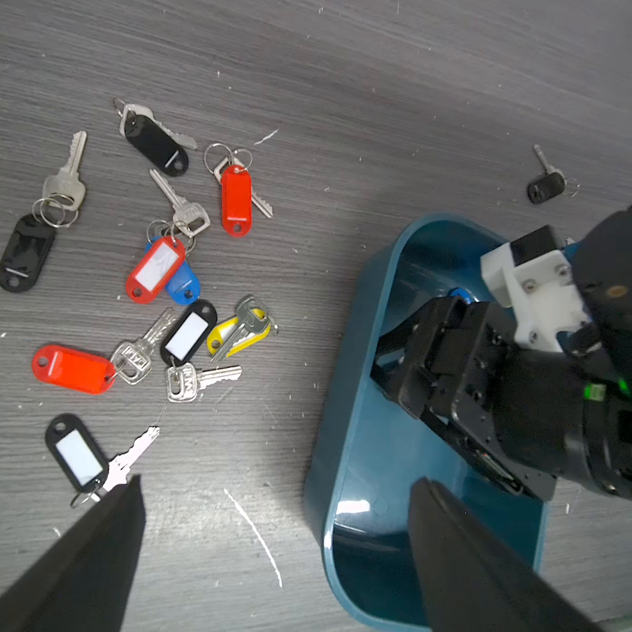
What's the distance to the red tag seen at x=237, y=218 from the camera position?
Roughly 10 in.
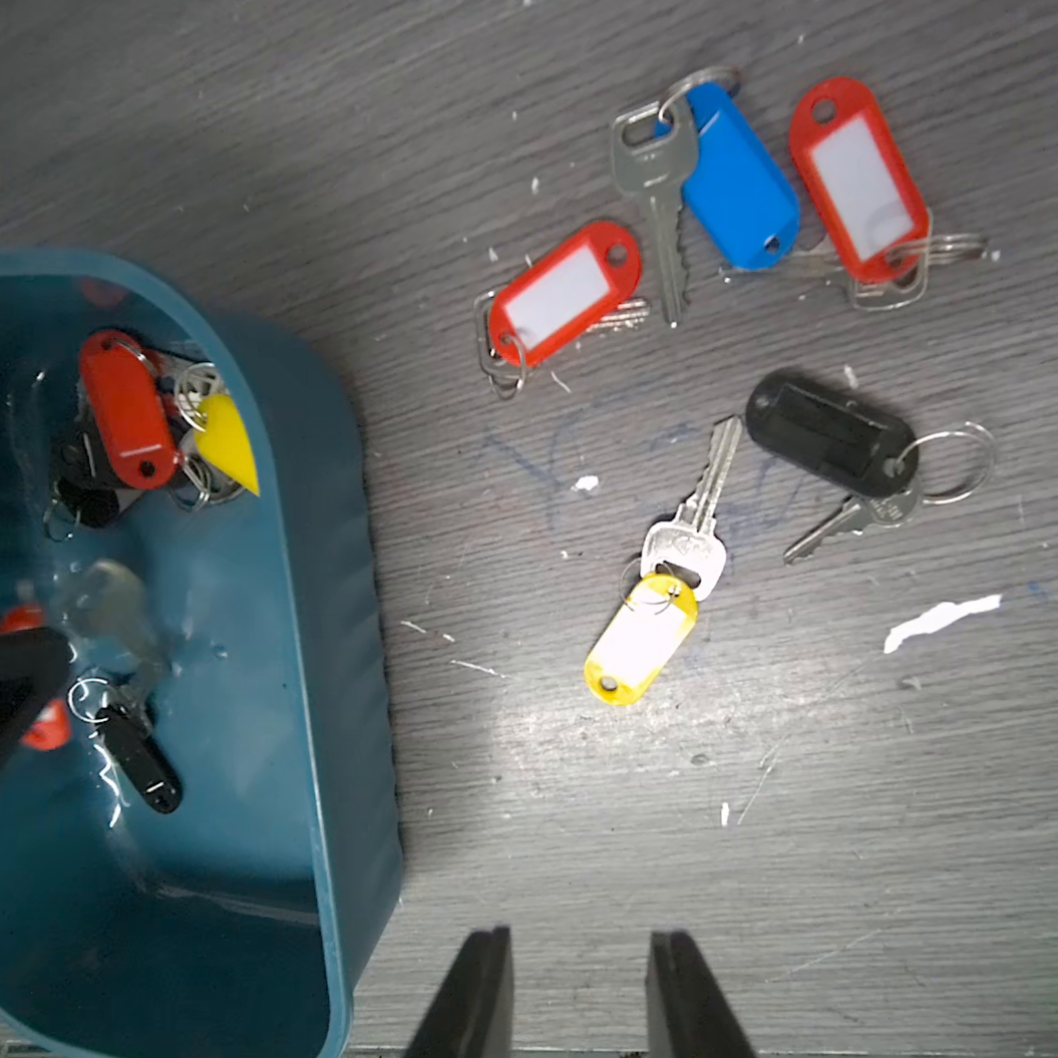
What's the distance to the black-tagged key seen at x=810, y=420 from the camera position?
Roughly 7 in.
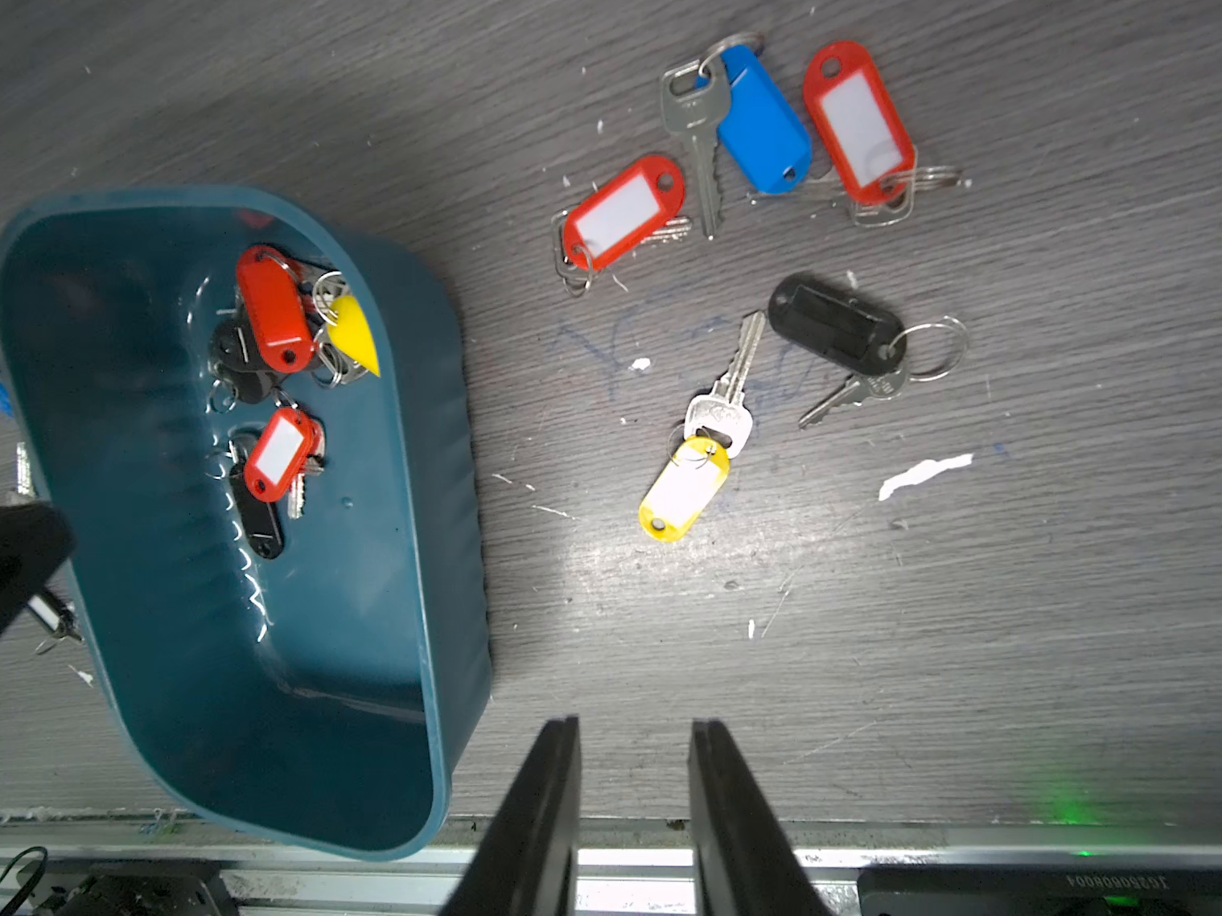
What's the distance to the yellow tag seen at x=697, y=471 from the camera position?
Roughly 8 in.
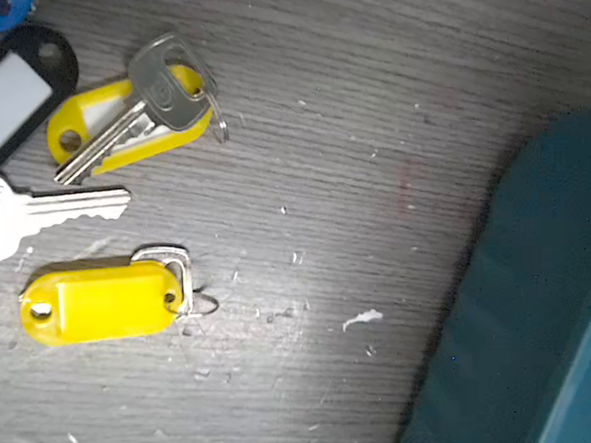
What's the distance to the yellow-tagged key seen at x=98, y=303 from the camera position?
Roughly 7 in.
